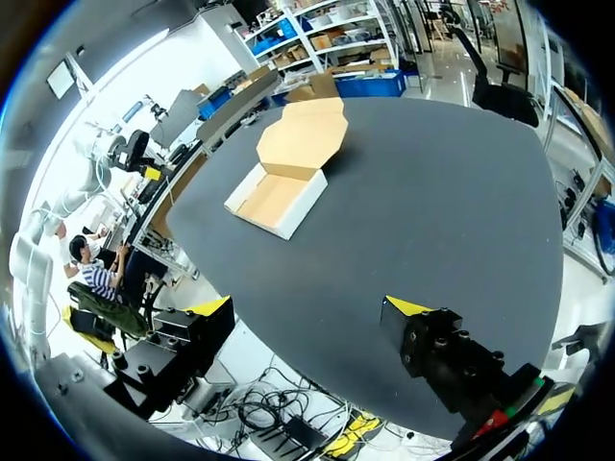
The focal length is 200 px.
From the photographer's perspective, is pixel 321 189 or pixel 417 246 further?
pixel 321 189

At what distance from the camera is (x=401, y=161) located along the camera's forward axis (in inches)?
13.65

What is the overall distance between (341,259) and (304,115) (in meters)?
0.353

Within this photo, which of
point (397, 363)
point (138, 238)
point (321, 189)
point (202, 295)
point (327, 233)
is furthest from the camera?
point (202, 295)

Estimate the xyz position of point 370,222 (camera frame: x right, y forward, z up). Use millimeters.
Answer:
(96, 310, 14)

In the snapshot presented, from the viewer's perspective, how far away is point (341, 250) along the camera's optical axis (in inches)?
12.05

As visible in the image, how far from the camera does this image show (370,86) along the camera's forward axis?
1.867 meters

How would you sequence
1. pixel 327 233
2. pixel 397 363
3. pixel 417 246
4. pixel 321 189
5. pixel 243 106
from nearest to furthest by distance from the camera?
pixel 397 363 → pixel 417 246 → pixel 327 233 → pixel 321 189 → pixel 243 106

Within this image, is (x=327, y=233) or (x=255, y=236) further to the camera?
(x=255, y=236)

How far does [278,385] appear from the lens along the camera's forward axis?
78.8 cm

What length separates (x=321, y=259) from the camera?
0.312 m

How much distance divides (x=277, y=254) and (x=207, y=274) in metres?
0.191

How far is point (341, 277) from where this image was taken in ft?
0.931

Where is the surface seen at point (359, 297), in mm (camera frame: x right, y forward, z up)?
(67, 257, -89)

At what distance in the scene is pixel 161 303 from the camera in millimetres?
1666

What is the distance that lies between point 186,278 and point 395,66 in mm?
3299

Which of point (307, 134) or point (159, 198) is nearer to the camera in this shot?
point (307, 134)

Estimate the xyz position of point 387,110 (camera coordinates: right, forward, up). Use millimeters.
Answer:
(215, 457, 331)

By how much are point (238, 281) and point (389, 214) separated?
0.293 metres

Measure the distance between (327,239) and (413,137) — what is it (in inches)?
11.69

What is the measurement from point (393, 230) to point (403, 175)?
11.6 centimetres

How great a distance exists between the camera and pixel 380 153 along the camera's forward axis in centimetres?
38.2

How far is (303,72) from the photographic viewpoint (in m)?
2.556
